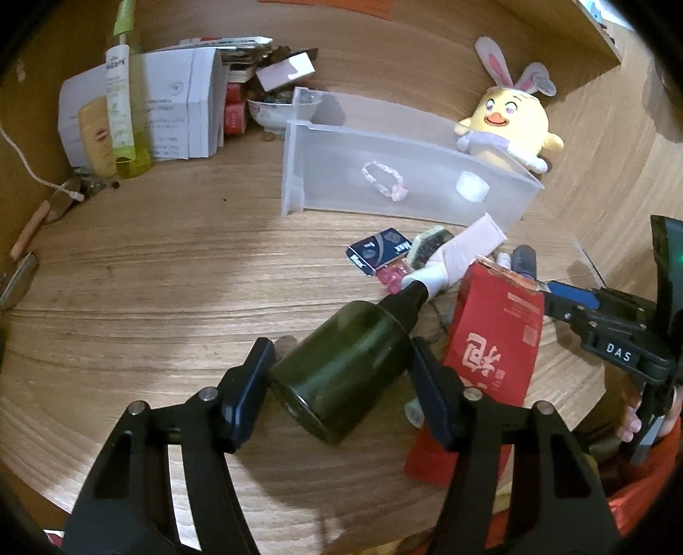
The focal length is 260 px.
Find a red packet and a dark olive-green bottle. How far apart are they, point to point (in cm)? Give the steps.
Red packet: at (491, 354), depth ≈ 11.4 cm
Dark olive-green bottle: at (342, 372), depth ≈ 8.9 cm
Difference across the image ≈ 7.7 cm
Depth difference = 11.4 - 8.9 = 2.5 cm
Distance = √(difference across the image² + depth difference²) = √(7.7² + 2.5²) = 8.1 cm
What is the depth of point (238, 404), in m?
0.070
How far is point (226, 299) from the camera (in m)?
0.144
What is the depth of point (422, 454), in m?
0.088
